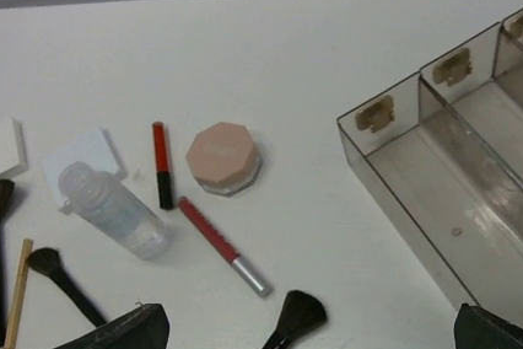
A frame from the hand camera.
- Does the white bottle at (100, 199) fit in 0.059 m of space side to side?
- yep
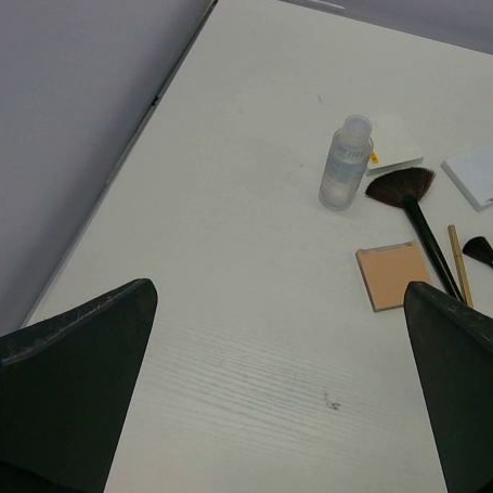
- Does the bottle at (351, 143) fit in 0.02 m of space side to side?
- nope
